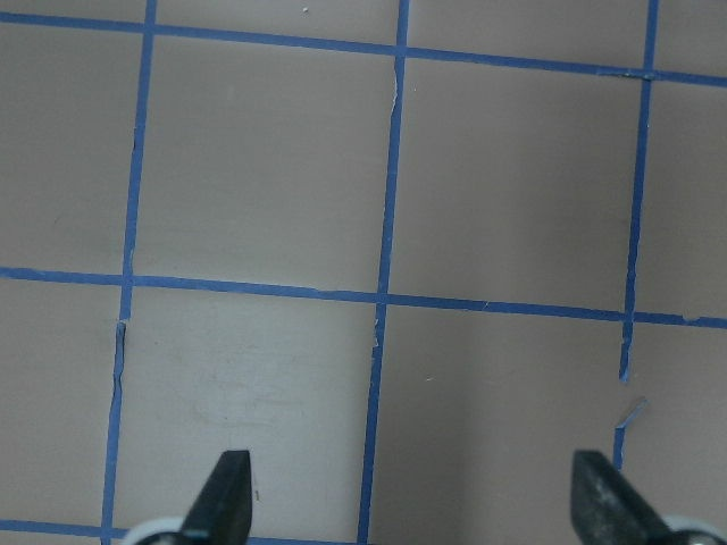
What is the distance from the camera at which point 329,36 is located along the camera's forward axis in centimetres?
50.5

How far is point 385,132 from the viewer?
0.51 metres

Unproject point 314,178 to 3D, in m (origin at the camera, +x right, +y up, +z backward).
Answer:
(-0.050, 0.092, -0.504)

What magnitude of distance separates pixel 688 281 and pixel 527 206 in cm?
17.6

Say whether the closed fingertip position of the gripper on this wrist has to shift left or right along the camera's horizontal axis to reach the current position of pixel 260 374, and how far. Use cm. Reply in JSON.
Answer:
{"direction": "left", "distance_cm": 11.3}

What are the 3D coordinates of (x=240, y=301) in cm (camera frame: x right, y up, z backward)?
(-12.0, -2.6, -50.0)

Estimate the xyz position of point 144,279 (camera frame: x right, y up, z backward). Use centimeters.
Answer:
(-20.9, -0.5, -49.7)

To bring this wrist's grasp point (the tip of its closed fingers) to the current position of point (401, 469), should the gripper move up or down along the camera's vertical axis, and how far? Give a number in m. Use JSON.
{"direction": "down", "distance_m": 0.129}

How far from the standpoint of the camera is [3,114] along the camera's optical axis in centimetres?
49.3

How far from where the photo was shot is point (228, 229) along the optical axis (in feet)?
1.64

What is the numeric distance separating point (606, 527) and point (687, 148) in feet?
1.66

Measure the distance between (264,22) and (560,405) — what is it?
18.36 inches

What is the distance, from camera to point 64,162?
0.49 meters

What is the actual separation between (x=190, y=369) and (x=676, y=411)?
0.47 m

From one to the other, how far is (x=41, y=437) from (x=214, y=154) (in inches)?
12.26

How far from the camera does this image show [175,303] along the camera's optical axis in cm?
49.8

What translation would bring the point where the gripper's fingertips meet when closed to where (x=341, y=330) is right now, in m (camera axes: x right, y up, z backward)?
(-0.037, 0.003, -0.343)

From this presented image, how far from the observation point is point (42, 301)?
0.49 meters

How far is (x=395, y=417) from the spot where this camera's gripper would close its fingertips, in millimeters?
354

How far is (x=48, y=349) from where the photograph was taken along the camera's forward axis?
0.49 metres

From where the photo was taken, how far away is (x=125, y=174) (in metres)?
0.50

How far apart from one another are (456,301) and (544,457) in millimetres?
173
